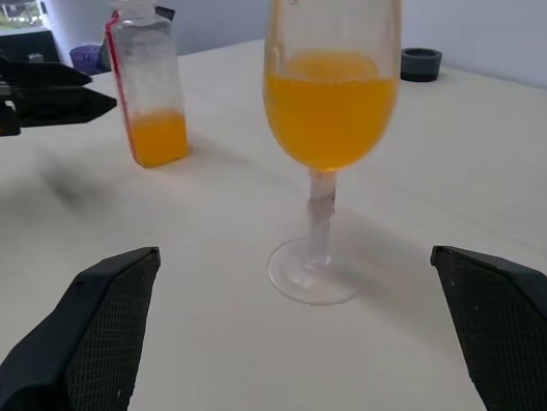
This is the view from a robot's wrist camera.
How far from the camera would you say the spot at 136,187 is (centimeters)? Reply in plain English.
The distance from the camera to the spot at 136,187 comes out to 37.7cm.
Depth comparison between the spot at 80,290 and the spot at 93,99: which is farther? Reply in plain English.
Measured from the camera, the farther of the spot at 80,290 and the spot at 93,99 is the spot at 93,99.
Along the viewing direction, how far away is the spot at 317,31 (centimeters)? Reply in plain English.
Looking through the camera, the spot at 317,31 is about 18.6cm away.
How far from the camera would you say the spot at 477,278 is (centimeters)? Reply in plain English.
The spot at 477,278 lies at roughly 8.7cm from the camera.
